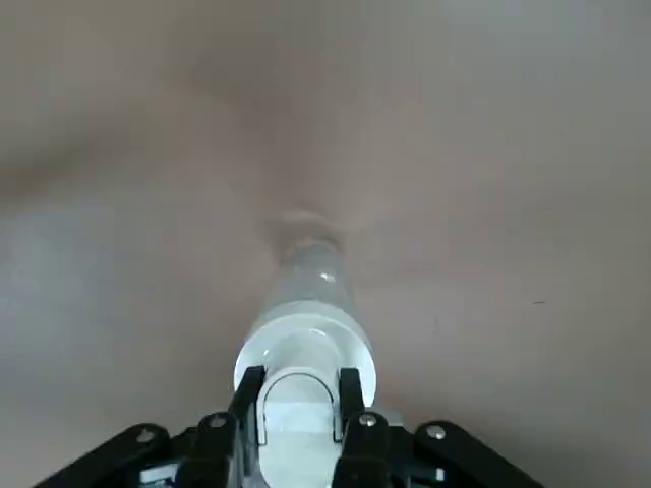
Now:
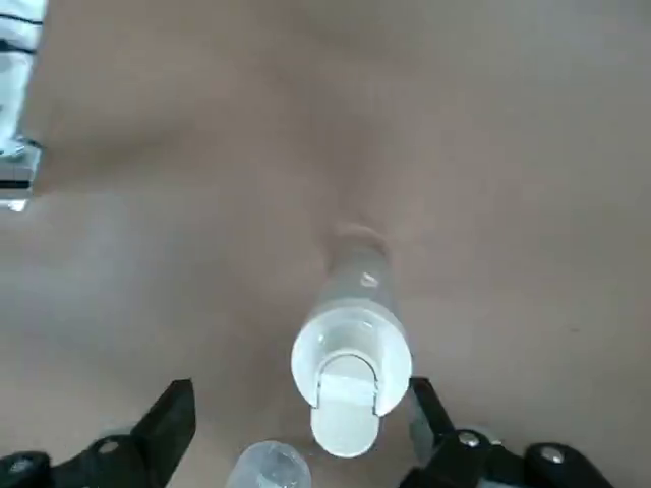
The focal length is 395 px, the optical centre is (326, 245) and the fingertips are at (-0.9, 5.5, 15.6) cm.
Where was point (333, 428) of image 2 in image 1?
[285, 468]
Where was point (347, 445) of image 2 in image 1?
[303, 484]
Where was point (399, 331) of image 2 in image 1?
[356, 335]
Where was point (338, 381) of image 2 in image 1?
[287, 409]
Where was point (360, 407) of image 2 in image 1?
[316, 435]
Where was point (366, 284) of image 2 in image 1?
[316, 282]
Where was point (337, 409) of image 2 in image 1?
[288, 443]
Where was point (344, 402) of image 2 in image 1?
[296, 432]
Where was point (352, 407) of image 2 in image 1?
[306, 437]
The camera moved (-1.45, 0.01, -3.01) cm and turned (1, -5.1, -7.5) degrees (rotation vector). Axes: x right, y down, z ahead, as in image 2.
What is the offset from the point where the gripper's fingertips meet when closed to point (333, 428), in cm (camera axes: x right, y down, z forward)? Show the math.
In image 1: (285, 468)
Lens distortion: small
Without the rotation = (285, 468) rotated by (-1, 5.1, 7.5) degrees = (291, 470)
Shift in x = 291 - 333 = -42 px
Pixels from centre = 291 - 326 = -35 px
Depth = (focal length * move right - pixels from centre * move ahead) / shift = (395 * (-1.45) - (-35) * (-3.01)) / (-42) = (-572.75 - 105.35) / (-42) = -678.1 / (-42) = 16.1 cm
Right of the camera = (x - centre x) * depth / focal length = (333 - 326) * 16.1 / 395 = 0.3 cm
Down from the camera = (y - centre y) * depth / focal length = (428 - 245) * 16.1 / 395 = 7.5 cm
From the fingertips = (right, down, depth) - fingertips = (0.3, 7.5, 16.1) - (-0.9, 5.5, 15.6) = (1.2, 2.0, 0.5) cm
Would the fingertips close on that exact spot? no
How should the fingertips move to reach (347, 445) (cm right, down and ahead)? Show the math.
In image 1: (303, 484)
Lens distortion: small
Without the rotation = (303, 484) rotated by (-1, 5.1, 7.5) degrees = (306, 490)
Shift in y = 490 - 445 = 45 px
Pixels from centre = 490 - 245 = 245 px
Depth = (focal length * move down - pixels from centre * move ahead) / shift = (395 * 0.01 - 245 * (-3.01)) / 45 = (3.95 - (-737.45)) / 45 = 741.4 / 45 = 16.5 cm
Right of the camera = (x - centre x) * depth / focal length = (347 - 326) * 16.5 / 395 = 0.9 cm
Down from the camera = (y - centre y) * depth / focal length = (445 - 245) * 16.5 / 395 = 8.4 cm
From the fingertips = (right, down, depth) - fingertips = (0.9, 8.4, 16.5) - (-0.9, 5.5, 15.6) = (1.8, 2.9, 0.9) cm
Would the fingertips close on that exact spot? no
